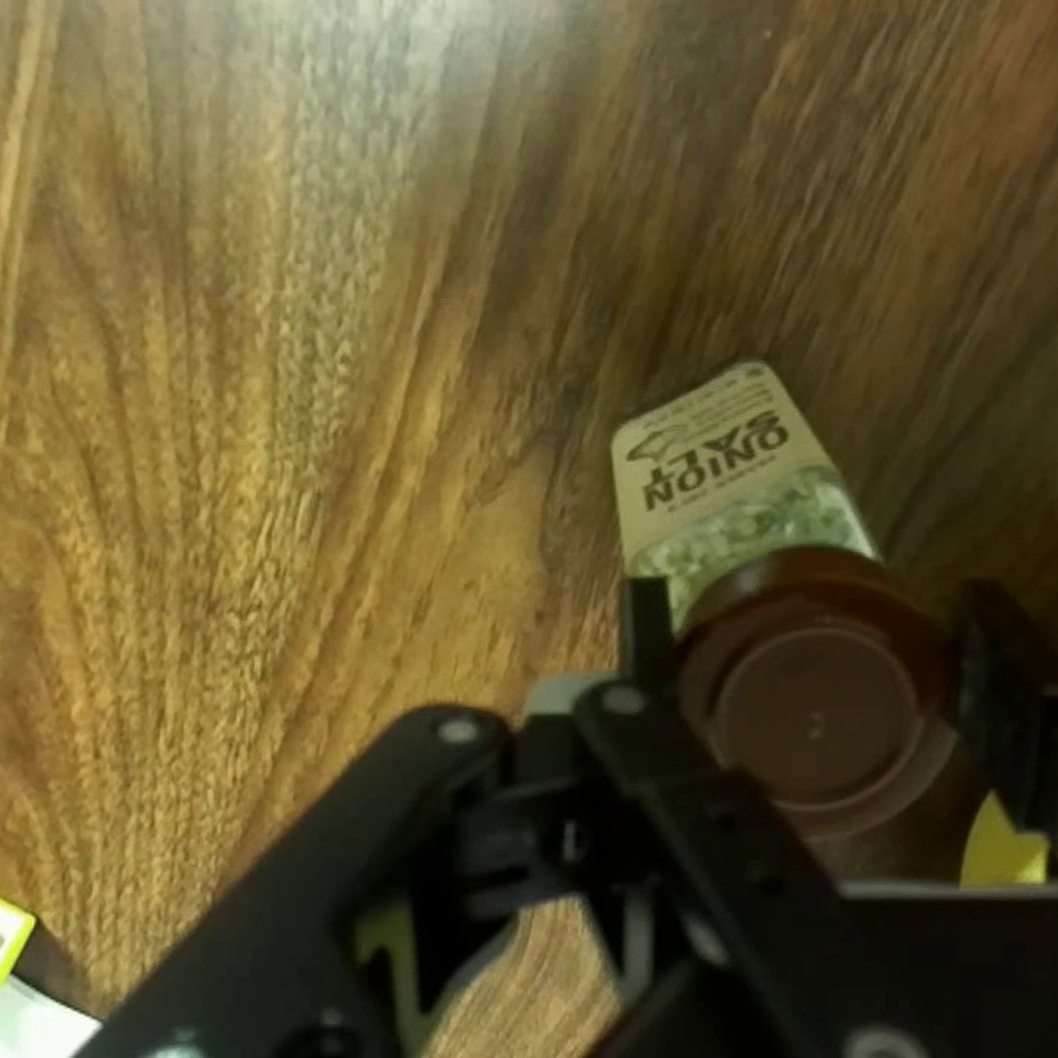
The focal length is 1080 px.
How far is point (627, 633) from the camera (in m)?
0.15
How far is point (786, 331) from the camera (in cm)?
25.1
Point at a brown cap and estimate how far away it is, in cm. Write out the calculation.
Position in the image: (815, 664)
Endpoints: (725, 576), (916, 796)
Size in pixels = √((916 - 725)² + (796 - 576)²) = 291 px
Physical size ≈ 4.4 cm
Depth = focal length × physical size / size in pixels = 1080 × 4.4 / 291 = 16.3 cm
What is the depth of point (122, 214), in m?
0.23
